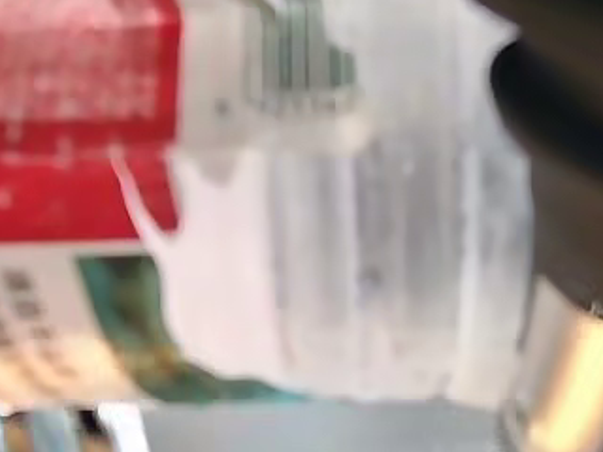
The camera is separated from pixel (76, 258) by 9.4cm.
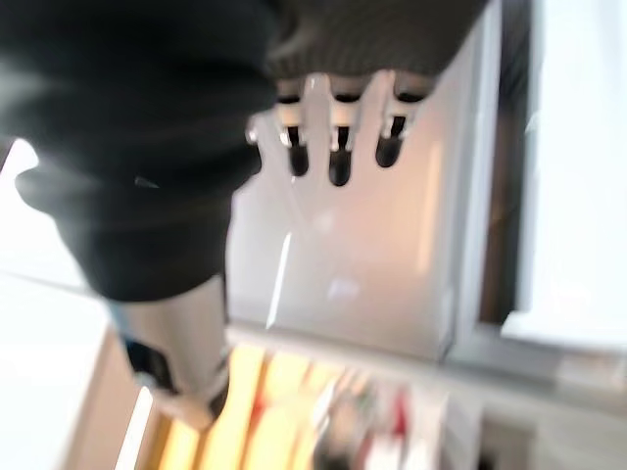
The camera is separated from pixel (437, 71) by 8.7cm.
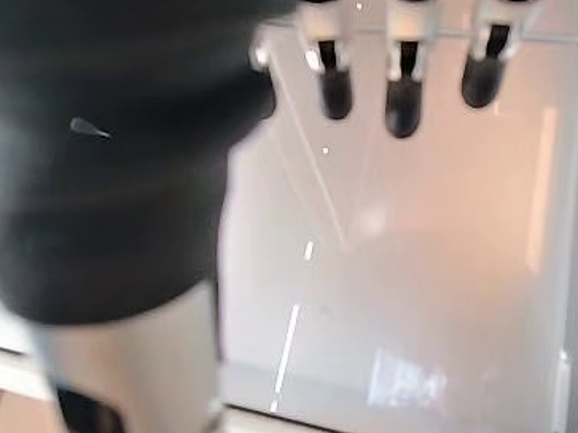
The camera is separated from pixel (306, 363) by 48.7cm.
